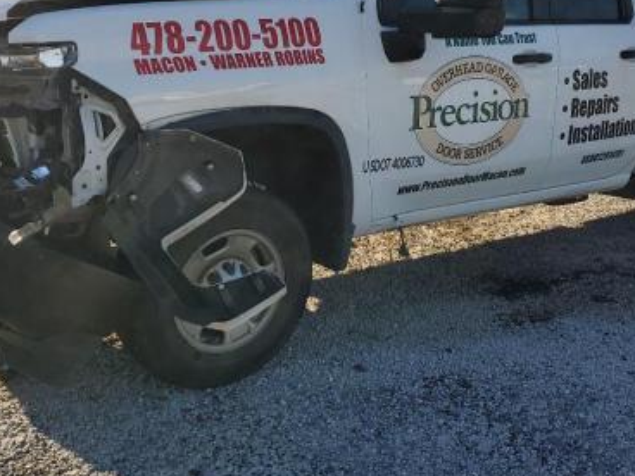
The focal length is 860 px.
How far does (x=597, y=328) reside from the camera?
435 cm

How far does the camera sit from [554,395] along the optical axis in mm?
3649

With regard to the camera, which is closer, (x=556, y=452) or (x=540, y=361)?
(x=556, y=452)

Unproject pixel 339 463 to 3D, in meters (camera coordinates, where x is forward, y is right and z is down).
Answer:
(3.16, 0.08, 0.81)

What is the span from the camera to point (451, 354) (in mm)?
4012

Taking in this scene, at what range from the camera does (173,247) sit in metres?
3.25

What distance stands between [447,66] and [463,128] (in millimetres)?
331

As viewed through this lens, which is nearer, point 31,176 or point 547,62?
point 31,176

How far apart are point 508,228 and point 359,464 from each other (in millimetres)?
3226

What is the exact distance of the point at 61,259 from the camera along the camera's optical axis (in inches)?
115

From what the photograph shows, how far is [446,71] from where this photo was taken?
155 inches

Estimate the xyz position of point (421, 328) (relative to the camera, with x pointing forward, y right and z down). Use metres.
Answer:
(4.28, 0.52, 0.45)

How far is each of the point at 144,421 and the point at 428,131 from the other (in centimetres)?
179

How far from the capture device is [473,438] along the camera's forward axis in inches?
130

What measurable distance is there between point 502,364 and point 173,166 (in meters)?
1.79

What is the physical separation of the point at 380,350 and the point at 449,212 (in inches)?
31.2

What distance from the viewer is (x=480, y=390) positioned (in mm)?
3685

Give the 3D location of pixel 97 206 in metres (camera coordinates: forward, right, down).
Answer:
(3.03, -0.77, -0.11)

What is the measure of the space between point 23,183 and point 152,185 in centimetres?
43

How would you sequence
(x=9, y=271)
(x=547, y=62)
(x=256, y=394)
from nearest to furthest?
(x=9, y=271) → (x=256, y=394) → (x=547, y=62)

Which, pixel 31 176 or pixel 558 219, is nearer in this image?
pixel 31 176

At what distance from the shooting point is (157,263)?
124 inches

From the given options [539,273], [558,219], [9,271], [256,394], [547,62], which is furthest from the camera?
[558,219]
